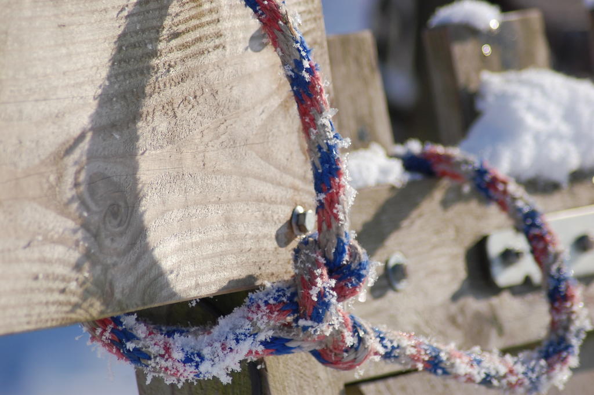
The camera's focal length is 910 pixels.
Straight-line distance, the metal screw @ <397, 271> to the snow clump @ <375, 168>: 68 millimeters.
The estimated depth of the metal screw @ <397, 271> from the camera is 548 millimeters.
